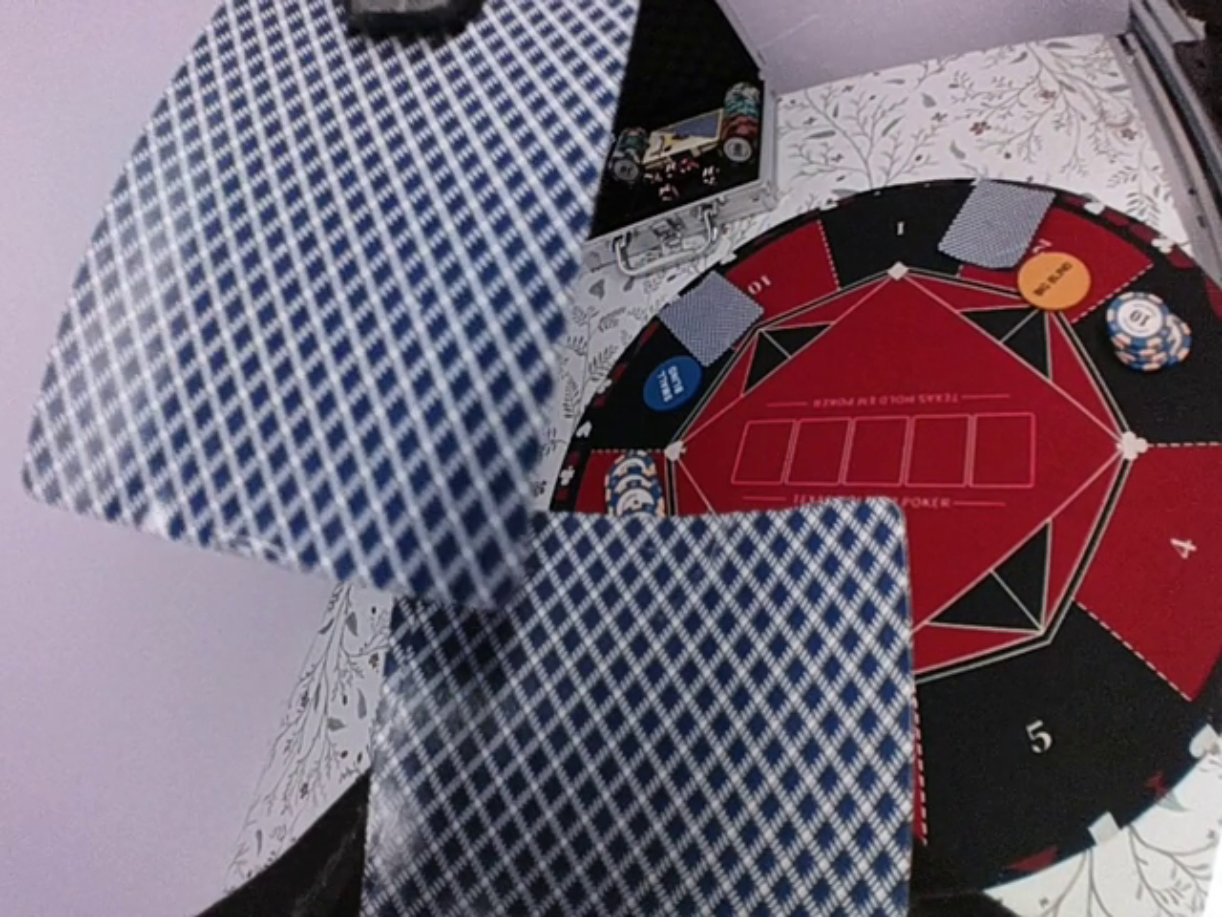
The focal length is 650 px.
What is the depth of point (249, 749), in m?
0.53
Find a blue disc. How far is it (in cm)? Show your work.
Position in the image: (673, 383)
Edge pixels: (650, 407), (696, 361)
Size in pixels = √((696 - 650)² + (407 - 361)²) = 65 px
Real size ≈ 4.8 cm
Depth = focal length × real size / size in pixels = 650 × 4.8 / 65 = 48.0 cm
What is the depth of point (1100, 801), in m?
0.19
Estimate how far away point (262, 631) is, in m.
0.55
